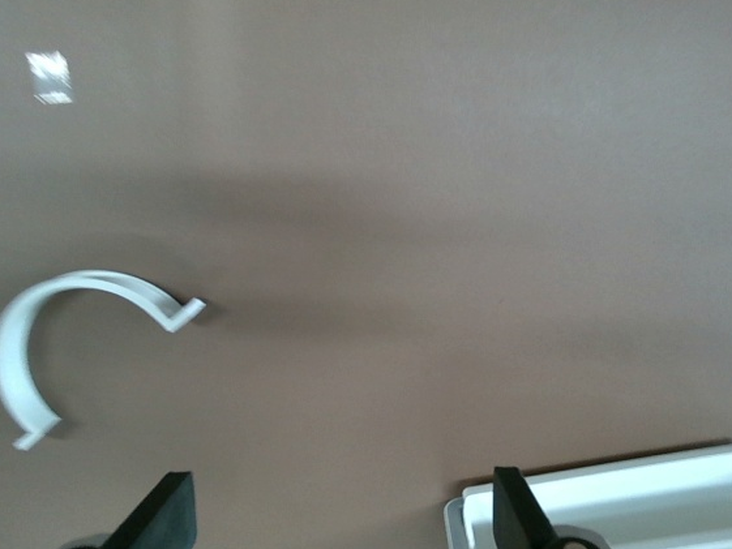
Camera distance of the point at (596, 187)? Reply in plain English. Approximately 379 mm.
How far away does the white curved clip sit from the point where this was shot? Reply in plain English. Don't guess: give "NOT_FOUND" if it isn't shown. Roughly 412 mm.
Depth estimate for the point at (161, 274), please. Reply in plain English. The camera is 404 mm from the point at (161, 274).
